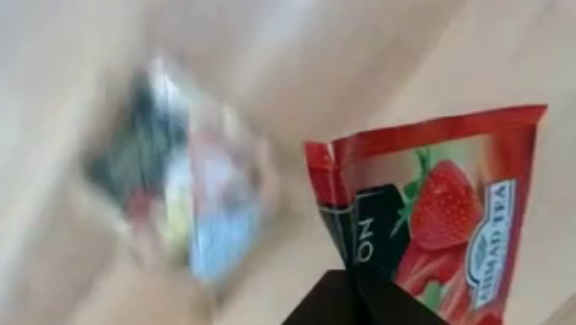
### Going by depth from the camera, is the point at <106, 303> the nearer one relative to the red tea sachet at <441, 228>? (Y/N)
N.

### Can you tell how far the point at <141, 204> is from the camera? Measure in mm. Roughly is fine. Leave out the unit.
200

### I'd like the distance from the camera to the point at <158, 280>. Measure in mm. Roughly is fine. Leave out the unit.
209

